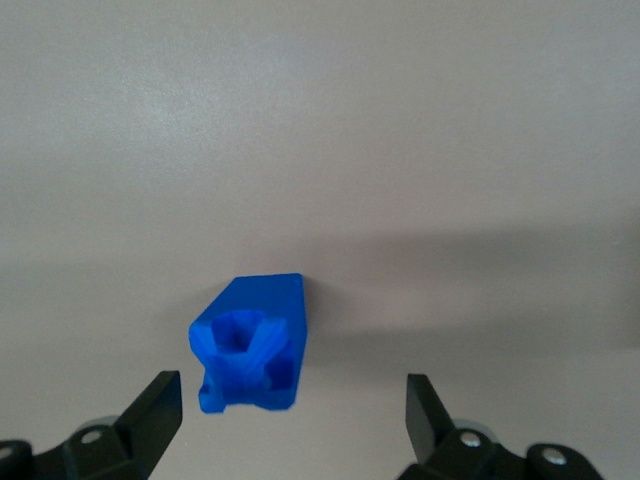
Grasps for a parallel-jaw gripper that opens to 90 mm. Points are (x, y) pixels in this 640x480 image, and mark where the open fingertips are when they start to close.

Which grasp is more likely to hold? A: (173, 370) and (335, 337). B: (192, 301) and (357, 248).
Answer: A

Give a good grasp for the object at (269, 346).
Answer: [[186, 350], [317, 341]]

